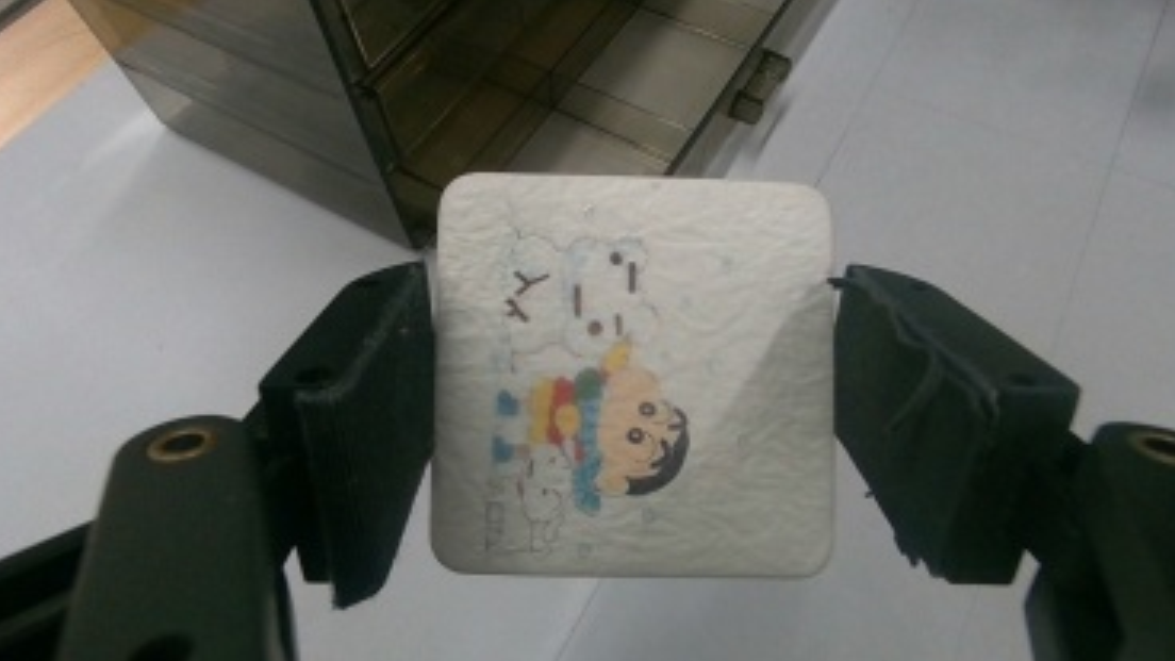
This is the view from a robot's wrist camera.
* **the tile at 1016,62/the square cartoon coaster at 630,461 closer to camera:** square cartoon coaster
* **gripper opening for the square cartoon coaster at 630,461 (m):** 0.060
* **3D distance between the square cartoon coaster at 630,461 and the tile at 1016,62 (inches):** 11.3
